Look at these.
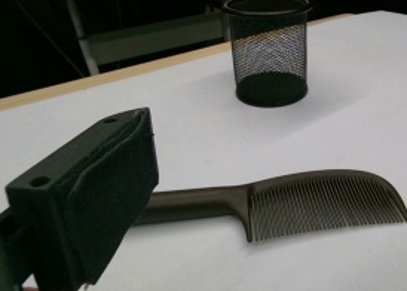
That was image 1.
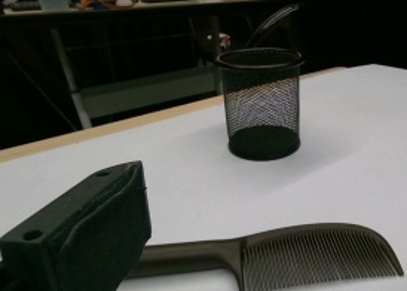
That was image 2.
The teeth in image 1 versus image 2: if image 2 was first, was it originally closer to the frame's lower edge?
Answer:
yes
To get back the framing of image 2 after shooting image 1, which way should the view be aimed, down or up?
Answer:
up
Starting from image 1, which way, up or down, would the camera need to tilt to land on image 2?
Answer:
up
